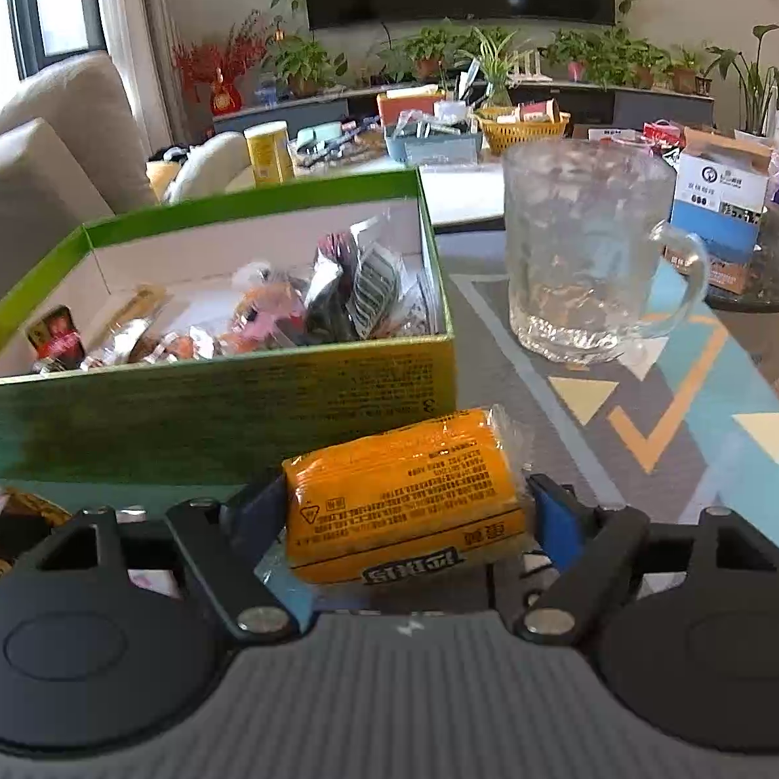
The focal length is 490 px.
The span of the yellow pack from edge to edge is 0.040 meters.
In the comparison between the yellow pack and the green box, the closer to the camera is the yellow pack.
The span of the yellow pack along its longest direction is 0.063 meters.
